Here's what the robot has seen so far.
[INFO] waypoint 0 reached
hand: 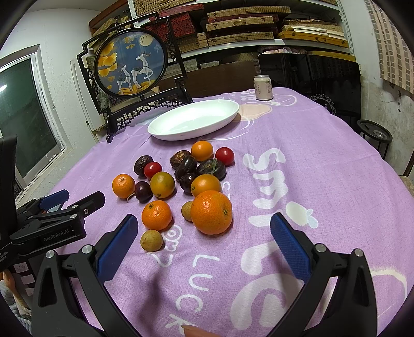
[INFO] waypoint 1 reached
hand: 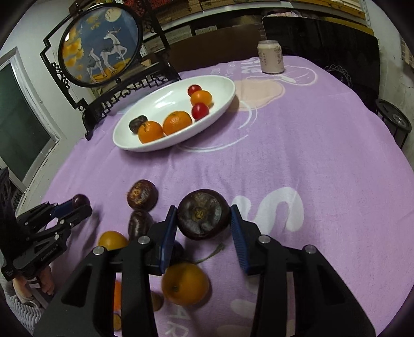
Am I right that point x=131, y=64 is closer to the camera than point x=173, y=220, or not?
no

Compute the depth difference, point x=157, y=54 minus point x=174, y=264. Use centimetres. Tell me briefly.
Something like 29.0 centimeters.

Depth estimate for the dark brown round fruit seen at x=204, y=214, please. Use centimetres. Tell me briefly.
That's 11.2 centimeters.

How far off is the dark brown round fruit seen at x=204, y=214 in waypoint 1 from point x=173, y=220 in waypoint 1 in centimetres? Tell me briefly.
Just about 2.2 centimeters.

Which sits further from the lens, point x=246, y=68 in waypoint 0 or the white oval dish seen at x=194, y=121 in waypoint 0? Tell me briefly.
Point x=246, y=68 in waypoint 0 is more distant.

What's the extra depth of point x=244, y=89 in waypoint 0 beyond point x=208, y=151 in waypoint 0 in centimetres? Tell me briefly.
About 86.1 centimeters.

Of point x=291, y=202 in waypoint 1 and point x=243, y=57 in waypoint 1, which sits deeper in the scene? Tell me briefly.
That would be point x=243, y=57 in waypoint 1.

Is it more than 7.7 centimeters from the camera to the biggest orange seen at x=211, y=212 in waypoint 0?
yes

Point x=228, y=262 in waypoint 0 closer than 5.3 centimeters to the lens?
no

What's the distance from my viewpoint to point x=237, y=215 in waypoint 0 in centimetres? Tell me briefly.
17.2 centimeters from the camera.

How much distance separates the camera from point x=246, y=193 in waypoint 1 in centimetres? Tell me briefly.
It's about 15.2 centimeters away.

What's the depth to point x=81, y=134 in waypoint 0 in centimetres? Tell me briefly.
Roughly 114.8 centimeters from the viewpoint.

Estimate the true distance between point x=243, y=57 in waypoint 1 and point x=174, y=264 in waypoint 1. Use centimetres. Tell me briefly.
Around 116.3 centimeters, point to point.

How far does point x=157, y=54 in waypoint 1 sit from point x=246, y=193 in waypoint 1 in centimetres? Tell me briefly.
My estimate is 50.4 centimeters.

